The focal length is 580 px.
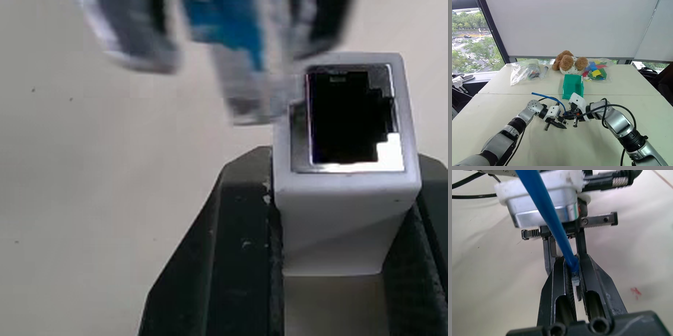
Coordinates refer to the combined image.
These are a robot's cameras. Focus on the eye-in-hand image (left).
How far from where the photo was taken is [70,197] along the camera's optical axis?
10.8cm

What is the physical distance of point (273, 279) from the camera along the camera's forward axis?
6.6cm

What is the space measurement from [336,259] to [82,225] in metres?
0.046

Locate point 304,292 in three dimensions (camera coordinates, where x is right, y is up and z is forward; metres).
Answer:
(0.013, -0.020, 0.093)

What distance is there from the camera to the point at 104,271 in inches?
4.00

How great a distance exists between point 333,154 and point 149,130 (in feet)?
0.153

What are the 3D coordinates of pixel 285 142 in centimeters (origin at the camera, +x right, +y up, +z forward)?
(0.8, 0.3, 7.5)

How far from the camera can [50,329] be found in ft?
0.327

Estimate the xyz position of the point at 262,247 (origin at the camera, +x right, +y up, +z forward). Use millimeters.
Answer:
(5, -9, 68)

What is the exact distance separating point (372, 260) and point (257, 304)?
31mm

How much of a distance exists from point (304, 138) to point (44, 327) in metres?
0.056

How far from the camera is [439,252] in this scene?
6.7 cm

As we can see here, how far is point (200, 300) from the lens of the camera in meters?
0.066

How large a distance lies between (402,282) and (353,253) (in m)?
0.010

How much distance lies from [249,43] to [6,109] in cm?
7.3

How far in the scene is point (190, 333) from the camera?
6.4cm

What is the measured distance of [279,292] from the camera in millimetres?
69

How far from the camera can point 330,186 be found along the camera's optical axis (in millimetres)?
72
